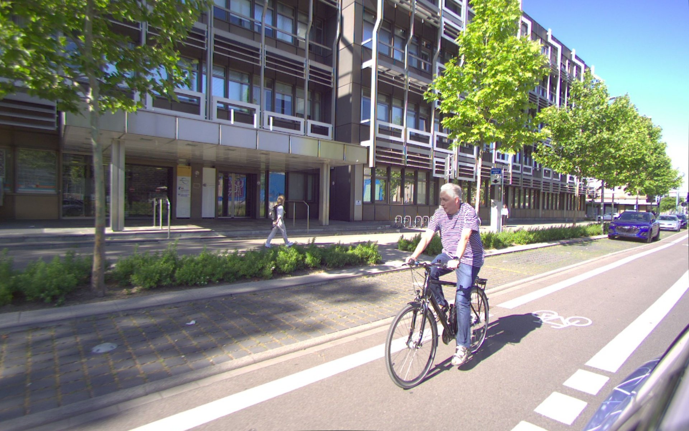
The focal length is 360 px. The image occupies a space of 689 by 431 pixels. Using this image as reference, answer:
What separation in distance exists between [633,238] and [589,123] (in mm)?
7183

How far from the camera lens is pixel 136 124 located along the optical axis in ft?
31.2

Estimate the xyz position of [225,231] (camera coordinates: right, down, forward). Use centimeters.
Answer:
(-382, 64, 1190)

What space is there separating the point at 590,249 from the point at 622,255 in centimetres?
146

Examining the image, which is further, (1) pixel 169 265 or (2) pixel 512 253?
(2) pixel 512 253

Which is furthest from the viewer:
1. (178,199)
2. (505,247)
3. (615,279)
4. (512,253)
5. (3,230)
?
(178,199)

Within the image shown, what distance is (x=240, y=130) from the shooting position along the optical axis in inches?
447

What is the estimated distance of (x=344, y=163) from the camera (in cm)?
1569

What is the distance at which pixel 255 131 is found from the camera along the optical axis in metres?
11.7

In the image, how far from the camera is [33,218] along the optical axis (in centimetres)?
1294

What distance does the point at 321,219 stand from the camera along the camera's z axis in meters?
15.0

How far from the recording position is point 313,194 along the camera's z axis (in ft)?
69.3

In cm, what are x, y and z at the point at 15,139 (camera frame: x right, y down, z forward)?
(-1113, -237, 1221)

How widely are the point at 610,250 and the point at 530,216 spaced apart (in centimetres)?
2618

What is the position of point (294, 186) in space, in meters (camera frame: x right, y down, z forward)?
(-2.60, -1.36, 20.36)

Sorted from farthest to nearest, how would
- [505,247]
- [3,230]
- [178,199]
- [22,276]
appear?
1. [178,199]
2. [505,247]
3. [3,230]
4. [22,276]

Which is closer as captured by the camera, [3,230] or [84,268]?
[84,268]

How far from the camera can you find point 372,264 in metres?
8.61

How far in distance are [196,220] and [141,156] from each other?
371 centimetres

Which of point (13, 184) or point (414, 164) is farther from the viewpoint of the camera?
point (414, 164)

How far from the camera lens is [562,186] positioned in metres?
40.6

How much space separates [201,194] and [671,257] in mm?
18450

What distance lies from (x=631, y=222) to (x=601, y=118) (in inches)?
226
